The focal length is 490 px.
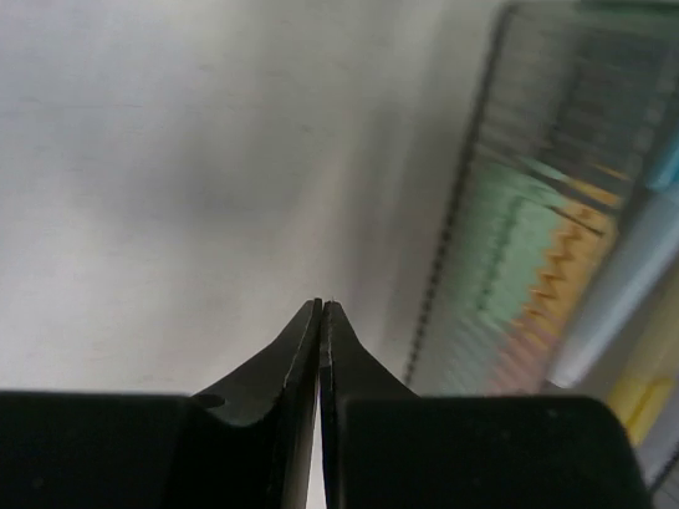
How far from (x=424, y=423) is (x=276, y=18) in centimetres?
14.5

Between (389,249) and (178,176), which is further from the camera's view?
(389,249)

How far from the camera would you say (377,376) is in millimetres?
87

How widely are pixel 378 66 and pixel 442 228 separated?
0.078 m

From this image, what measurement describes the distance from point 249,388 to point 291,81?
11.1 centimetres

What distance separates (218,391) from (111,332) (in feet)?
0.377

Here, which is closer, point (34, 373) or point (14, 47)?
point (14, 47)

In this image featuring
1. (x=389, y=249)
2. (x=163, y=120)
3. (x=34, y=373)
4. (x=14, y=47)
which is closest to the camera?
(x=14, y=47)

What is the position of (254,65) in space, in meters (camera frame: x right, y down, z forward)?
(-0.027, -0.059, 0.152)

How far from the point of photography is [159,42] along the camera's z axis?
0.454 ft

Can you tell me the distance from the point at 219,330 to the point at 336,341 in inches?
3.99

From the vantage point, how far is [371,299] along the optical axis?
0.719 feet

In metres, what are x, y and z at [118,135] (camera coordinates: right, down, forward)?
(-0.066, -0.036, 0.145)

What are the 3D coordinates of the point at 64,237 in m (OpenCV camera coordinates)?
(-0.087, -0.005, 0.153)

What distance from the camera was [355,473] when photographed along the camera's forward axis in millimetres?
31

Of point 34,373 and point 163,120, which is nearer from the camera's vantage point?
point 163,120

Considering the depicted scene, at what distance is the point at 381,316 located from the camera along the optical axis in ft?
0.743

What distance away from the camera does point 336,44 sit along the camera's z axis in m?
0.159

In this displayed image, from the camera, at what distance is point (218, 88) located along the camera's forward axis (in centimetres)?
15.1

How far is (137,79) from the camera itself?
140mm

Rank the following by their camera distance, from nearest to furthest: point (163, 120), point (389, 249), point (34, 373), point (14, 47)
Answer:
point (14, 47) → point (163, 120) → point (34, 373) → point (389, 249)

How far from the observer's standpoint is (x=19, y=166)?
13.9 centimetres

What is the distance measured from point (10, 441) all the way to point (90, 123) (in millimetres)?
131
